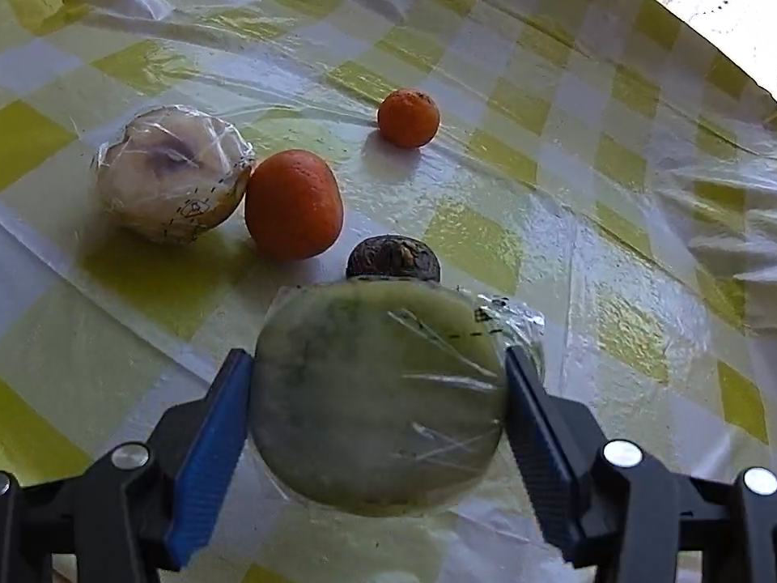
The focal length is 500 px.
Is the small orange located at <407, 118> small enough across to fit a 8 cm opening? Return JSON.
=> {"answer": true}
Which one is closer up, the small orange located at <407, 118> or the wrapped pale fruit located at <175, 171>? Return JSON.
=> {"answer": "wrapped pale fruit"}
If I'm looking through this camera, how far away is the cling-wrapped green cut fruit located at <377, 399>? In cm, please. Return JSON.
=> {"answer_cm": 10.4}
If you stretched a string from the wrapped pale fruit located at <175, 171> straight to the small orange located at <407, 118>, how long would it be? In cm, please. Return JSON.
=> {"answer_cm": 15.9}
